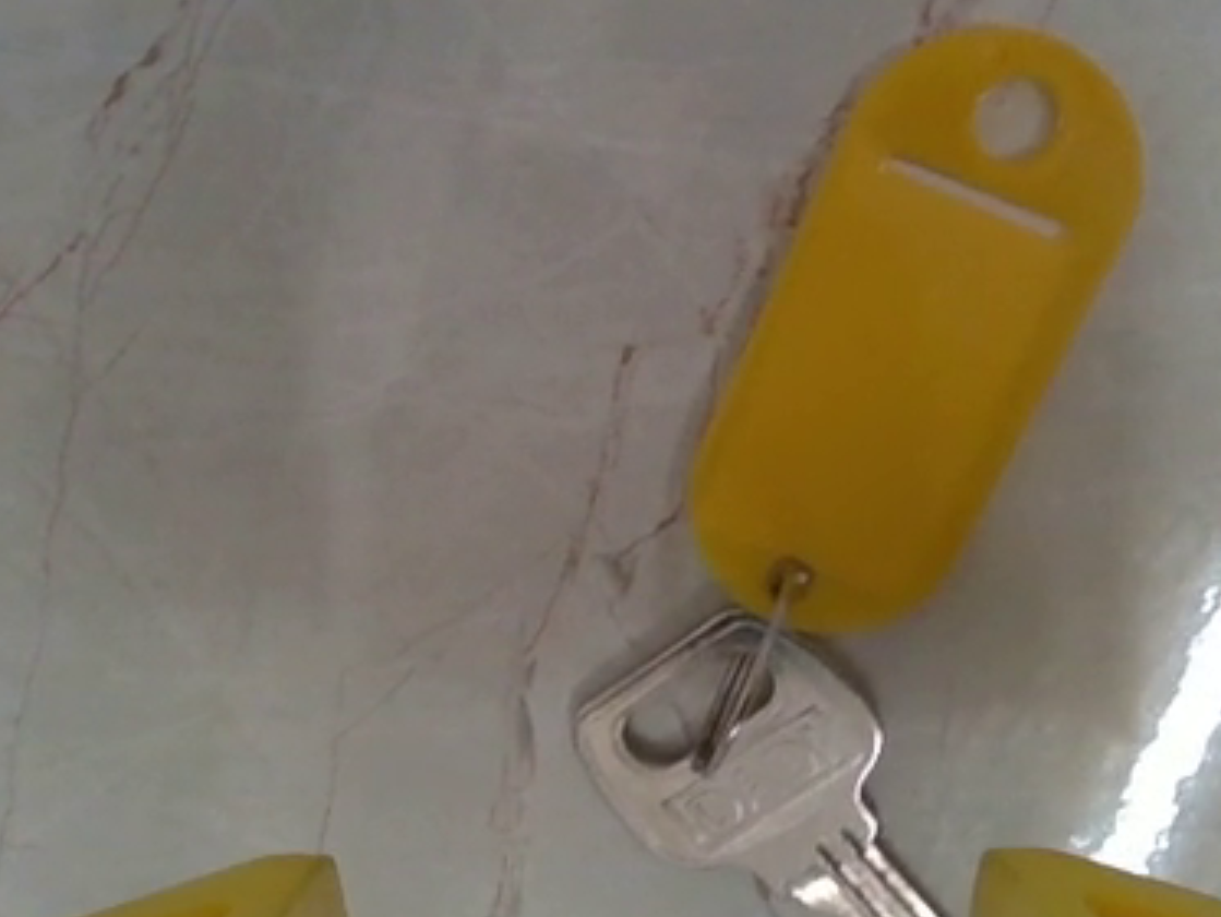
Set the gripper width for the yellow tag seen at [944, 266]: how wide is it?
about 2.2 cm
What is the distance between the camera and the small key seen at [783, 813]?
about 11.3 cm
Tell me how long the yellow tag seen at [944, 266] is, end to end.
about 4.3 cm
